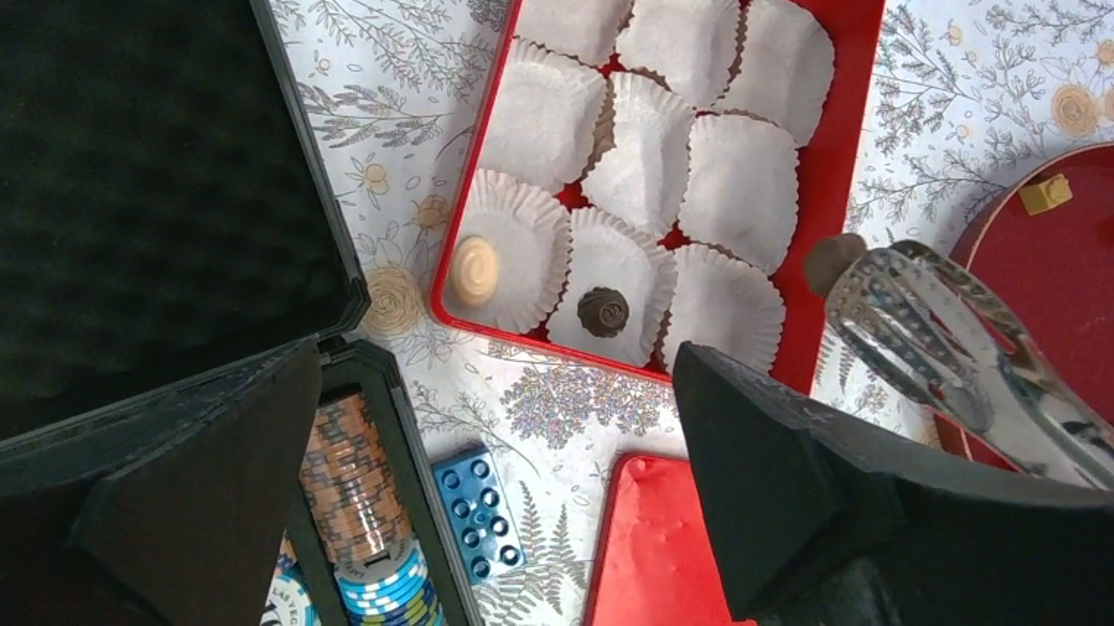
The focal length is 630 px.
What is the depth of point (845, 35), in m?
0.375
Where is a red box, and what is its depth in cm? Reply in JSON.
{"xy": [850, 12], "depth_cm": 36.7}
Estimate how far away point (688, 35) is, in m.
0.378
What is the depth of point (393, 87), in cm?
35.8
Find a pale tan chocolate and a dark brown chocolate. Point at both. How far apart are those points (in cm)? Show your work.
Pale tan chocolate: pixel (477, 267), depth ≈ 34.3 cm
Dark brown chocolate: pixel (603, 311), depth ≈ 35.2 cm
Offset across the image ≈ 7.4 cm
Depth offset = 35.2 - 34.3 = 0.9 cm
Total distance = sqrt(offset across the image^2 + depth offset^2) = sqrt(7.4^2 + 0.9^2) = 7.5 cm
